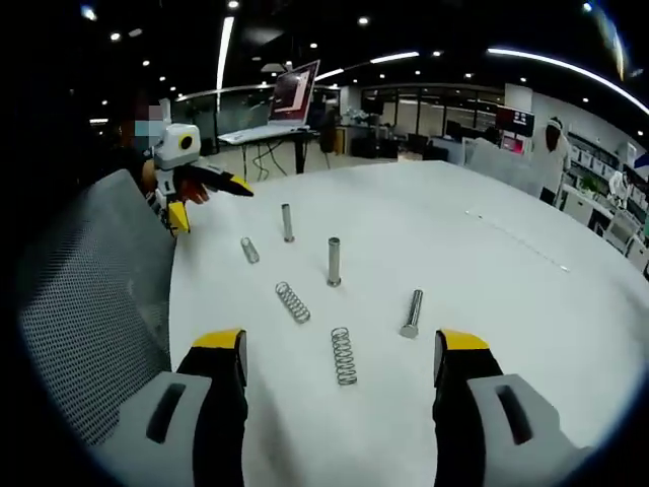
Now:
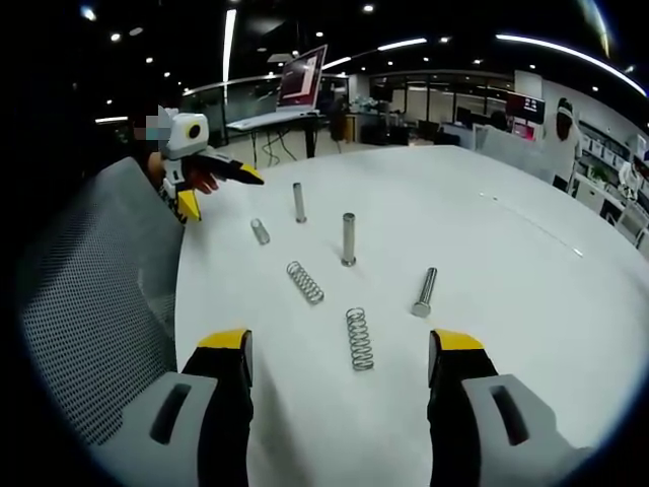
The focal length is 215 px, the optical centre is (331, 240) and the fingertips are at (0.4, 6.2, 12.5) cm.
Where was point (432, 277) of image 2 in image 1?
[418, 300]
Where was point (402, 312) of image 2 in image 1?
[390, 333]
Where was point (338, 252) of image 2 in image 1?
[324, 272]
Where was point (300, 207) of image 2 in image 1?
[288, 227]
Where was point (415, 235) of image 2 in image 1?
[401, 256]
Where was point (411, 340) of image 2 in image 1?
[400, 359]
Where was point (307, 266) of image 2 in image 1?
[295, 286]
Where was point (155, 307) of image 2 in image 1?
[148, 318]
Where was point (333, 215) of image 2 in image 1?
[320, 234]
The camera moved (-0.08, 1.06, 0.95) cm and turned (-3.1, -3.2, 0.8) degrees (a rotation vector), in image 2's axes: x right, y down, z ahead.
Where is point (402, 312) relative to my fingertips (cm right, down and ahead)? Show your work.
In image 1: (390, 333)
Lens distortion: small
Without the rotation = (390, 333) rotated by (3.1, 3.2, -0.8) degrees = (403, 320)
Shift in y = 320 − 312 = 8 px, too small to triangulate
Estimated depth ≈ 17.5 cm
Right of the camera ≈ 6.2 cm
Down from the camera ≈ 6.4 cm
Offset = (right, down, depth) − fingertips = (6.2, 6.4, 17.5) − (0.4, 6.2, 12.5) = (5.8, 0.2, 5.0) cm
Would closing now pinch that exact spot? no
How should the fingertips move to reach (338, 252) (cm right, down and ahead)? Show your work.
In image 1: (324, 272)
Lens distortion: small
Without the rotation = (324, 272) rotated by (3.1, 3.2, -0.8) degrees = (336, 260)
Shift in y = 260 − 252 = 8 px, too small to triangulate
Estimated depth ≈ 25.3 cm
Right of the camera = (x − centre x) × depth / focal length = (338 − 331) × 25.3 / 215 = 0.8 cm
Down from the camera = (y − centre y) × depth / focal length = (252 − 240) × 25.3 / 215 = 1.4 cm
Offset = (right, down, depth) − fingertips = (0.8, 1.4, 25.3) − (0.4, 6.2, 12.5) = (0.4, -4.8, 12.8) cm
Would closing now pinch that exact spot? no
